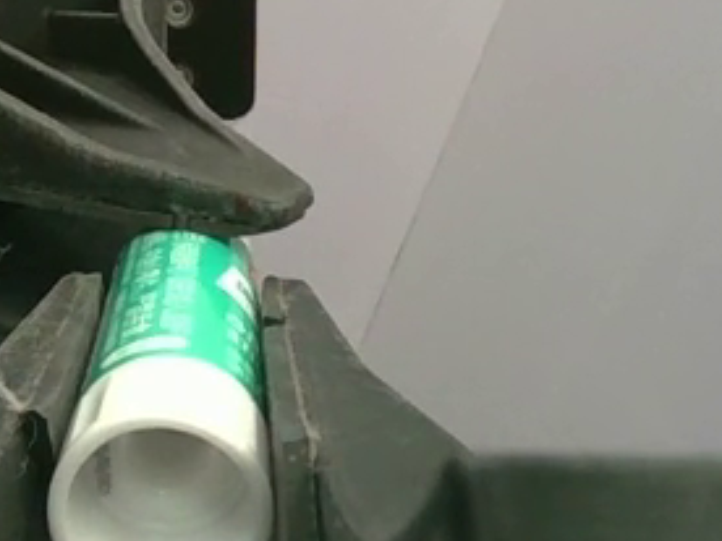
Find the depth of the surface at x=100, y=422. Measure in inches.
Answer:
roughly 3.9 in
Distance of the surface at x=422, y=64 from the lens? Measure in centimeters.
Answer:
roughly 81.6 cm
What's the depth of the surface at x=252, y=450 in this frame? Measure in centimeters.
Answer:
roughly 10.1 cm
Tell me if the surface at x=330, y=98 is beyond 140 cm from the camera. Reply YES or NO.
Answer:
NO
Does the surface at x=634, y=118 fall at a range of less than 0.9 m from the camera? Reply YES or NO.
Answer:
YES
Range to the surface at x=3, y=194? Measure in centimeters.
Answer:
roughly 15.3 cm
